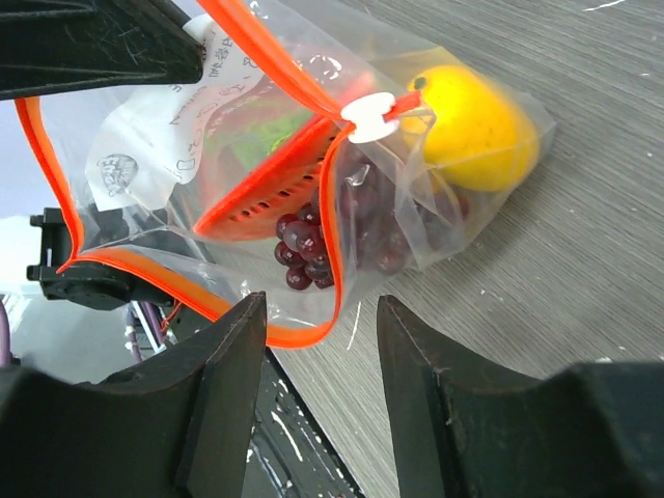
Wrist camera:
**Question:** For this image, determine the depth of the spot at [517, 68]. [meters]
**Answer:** About 0.304 meters.

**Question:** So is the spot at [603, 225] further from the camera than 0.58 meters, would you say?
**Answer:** No.

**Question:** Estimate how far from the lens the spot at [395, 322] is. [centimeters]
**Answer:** About 11.2 centimeters.

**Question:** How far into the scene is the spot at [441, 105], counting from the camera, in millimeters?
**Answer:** About 204 millimeters.

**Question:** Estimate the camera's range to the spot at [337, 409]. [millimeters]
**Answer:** About 334 millimeters.

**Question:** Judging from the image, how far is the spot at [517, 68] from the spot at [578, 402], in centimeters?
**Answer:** About 33.0 centimeters.

